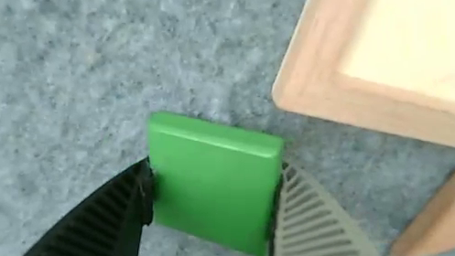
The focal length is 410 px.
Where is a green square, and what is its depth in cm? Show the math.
Location: (216, 171)
Endpoints: (155, 172), (273, 197)
Span in the image = sqrt((273 - 155)^2 + (197 - 172)^2) = 121 px
Real span ≈ 3.3 cm
Distance = focal length * real span / span in the image = 410 * 3.3 / 121 = 11.2 cm
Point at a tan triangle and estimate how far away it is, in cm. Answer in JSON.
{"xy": [446, 226], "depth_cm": 12.3}
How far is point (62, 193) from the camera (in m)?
0.124
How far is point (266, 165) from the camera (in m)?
0.102
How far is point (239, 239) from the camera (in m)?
0.118
